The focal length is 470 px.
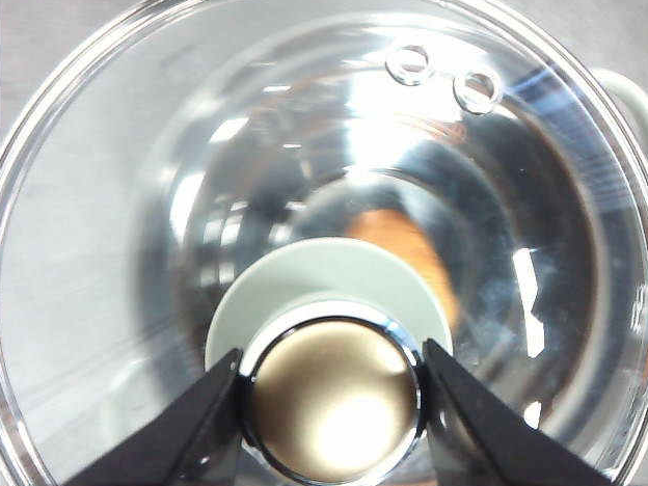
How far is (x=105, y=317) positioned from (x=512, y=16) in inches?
13.01

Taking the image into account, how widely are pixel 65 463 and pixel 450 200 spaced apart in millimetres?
336

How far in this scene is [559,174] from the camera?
19.5cm

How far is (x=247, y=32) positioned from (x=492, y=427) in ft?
1.14

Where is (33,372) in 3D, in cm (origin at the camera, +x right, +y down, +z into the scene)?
(-21.5, 9.6, 35.9)

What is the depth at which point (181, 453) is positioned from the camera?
78mm

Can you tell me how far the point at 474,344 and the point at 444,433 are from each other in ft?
0.64

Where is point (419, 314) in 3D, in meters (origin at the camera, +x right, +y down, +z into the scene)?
(0.027, 0.020, 0.131)

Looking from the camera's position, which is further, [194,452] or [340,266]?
[340,266]

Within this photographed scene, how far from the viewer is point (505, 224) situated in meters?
0.27

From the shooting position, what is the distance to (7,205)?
16.0cm

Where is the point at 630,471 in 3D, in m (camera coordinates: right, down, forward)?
(0.111, 0.083, 0.166)

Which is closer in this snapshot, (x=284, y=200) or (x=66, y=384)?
(x=284, y=200)

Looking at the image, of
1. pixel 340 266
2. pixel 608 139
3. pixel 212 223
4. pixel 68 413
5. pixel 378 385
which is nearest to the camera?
pixel 378 385

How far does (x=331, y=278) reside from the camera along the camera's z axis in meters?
0.12

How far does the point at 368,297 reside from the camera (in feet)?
0.39

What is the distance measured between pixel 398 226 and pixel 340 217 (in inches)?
1.54

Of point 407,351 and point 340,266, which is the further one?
point 340,266

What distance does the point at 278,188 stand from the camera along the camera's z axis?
29.0 cm

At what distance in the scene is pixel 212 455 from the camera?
9.2 centimetres

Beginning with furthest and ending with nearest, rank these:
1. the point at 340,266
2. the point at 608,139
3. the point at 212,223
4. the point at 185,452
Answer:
the point at 212,223 > the point at 608,139 > the point at 340,266 > the point at 185,452

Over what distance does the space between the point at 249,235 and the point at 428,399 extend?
19.9cm

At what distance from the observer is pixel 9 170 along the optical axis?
15.6cm
